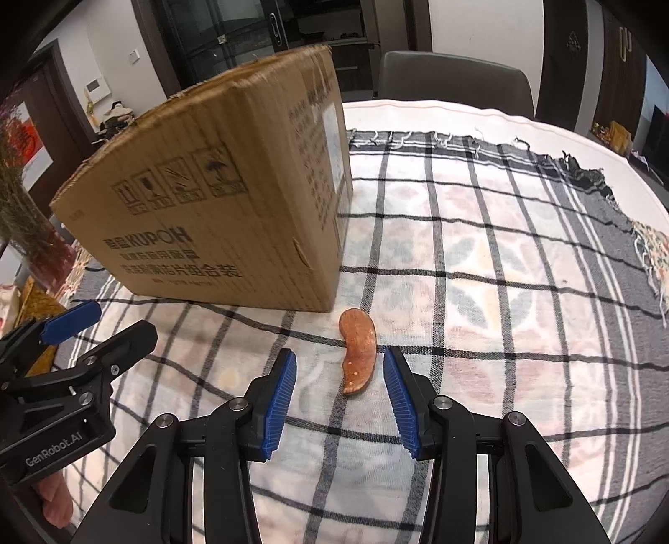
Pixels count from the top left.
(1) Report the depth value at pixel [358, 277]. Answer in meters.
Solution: 0.193
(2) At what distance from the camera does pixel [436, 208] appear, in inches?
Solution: 8.7
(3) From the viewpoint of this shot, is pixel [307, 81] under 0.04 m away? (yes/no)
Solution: no
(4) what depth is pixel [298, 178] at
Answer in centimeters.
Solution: 9.8
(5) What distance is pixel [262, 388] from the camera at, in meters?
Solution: 0.088
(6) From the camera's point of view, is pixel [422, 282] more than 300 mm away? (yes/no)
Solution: no
